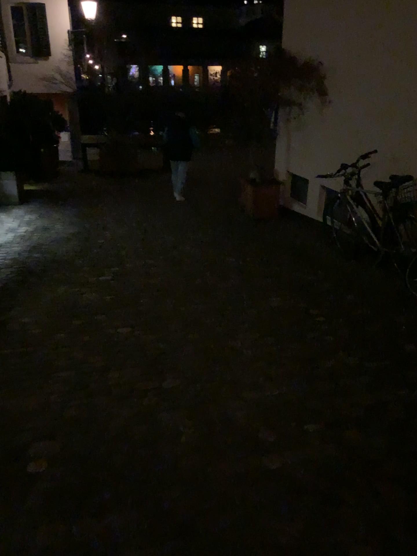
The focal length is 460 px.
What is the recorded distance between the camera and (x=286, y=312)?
3.60 metres

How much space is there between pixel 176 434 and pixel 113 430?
11.7 inches

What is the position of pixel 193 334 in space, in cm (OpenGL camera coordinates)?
(-10, -43, -317)

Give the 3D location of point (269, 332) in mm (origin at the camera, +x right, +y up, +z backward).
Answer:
(434, -424, -3242)

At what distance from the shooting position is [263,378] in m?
2.65

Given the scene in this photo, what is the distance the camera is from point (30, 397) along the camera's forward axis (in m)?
2.40

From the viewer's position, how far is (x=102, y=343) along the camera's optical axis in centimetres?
302

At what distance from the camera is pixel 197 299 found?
3.82 m

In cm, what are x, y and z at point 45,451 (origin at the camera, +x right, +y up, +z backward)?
(-70, -78, -200)

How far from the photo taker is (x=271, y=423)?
2227 millimetres

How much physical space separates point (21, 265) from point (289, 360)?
3.04 metres

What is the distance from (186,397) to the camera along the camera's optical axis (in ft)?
7.99

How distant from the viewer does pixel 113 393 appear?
8.05 feet

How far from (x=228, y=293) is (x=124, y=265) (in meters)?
1.29

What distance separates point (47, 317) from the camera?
135 inches
